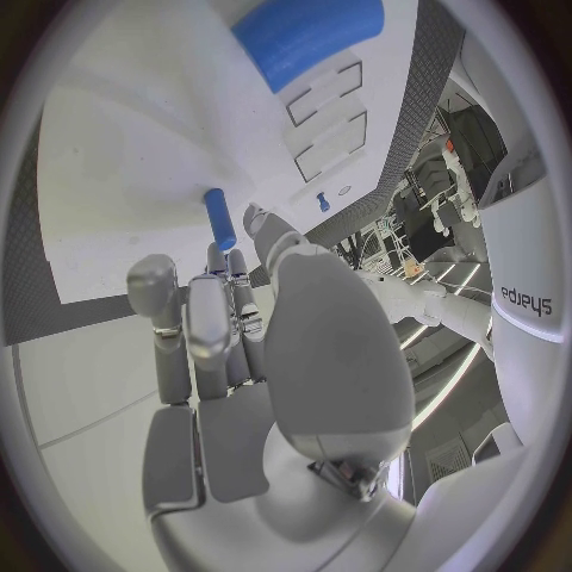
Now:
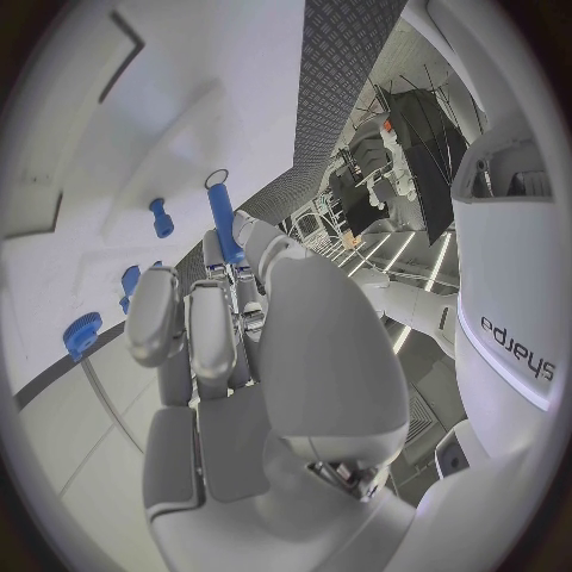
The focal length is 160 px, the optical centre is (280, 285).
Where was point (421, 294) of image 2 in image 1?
[472, 303]
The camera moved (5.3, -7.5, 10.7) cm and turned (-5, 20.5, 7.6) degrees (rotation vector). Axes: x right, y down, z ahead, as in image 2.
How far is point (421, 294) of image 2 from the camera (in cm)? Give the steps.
Same point in image 1: (472, 303)
Lens distortion: too large to triangulate
Estimated depth ≈ 33.6 cm
